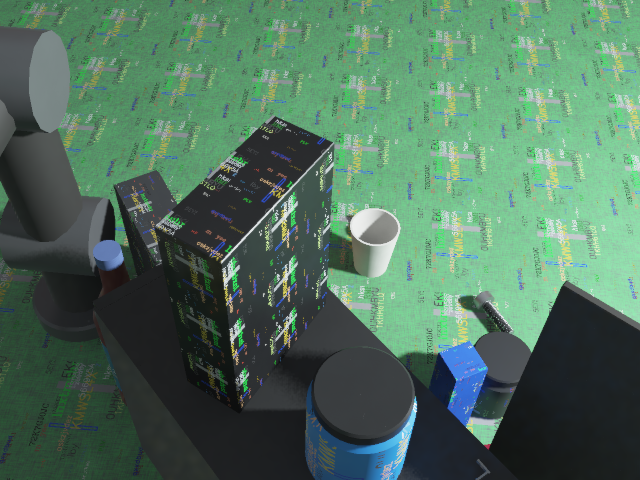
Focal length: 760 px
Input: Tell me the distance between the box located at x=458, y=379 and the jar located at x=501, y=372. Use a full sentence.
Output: Between the box located at x=458, y=379 and the jar located at x=501, y=372, the distance is 4.9 inches.
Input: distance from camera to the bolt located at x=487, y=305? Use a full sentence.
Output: The z-distance from the camera to the bolt located at x=487, y=305 is 44.8 inches.
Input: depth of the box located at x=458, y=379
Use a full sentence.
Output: The box located at x=458, y=379 is at a depth of 34.5 inches.
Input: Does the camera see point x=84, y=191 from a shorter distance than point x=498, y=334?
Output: No
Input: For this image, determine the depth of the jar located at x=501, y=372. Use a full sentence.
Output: The distance between the camera and the jar located at x=501, y=372 comes out to 38.4 inches.
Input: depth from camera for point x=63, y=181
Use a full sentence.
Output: Relative to the camera, point x=63, y=181 sits at a depth of 36.0 inches.
